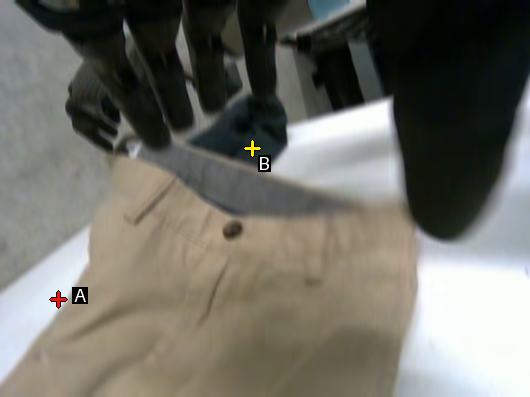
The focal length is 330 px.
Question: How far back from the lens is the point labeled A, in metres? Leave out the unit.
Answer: 0.444

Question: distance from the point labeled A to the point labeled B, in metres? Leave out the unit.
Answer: 0.355

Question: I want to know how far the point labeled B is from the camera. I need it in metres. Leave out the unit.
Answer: 0.531

